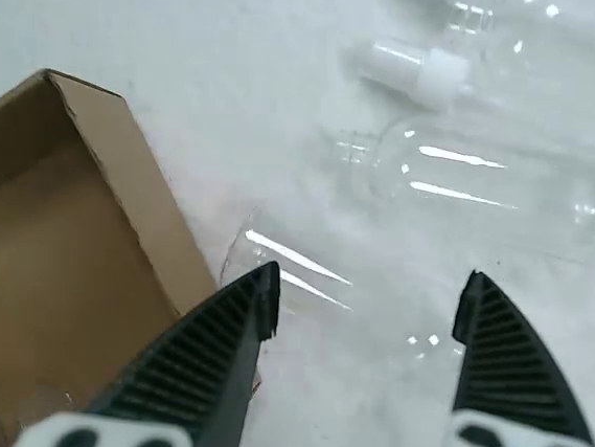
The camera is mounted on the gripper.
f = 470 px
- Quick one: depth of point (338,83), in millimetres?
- About 228 millimetres.
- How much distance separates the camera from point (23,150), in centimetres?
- About 25.4 centimetres.
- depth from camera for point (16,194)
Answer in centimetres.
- About 27.4 centimetres.
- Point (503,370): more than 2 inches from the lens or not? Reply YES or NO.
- YES.
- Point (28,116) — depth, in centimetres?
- About 22.6 centimetres.
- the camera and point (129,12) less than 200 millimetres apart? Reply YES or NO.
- NO.
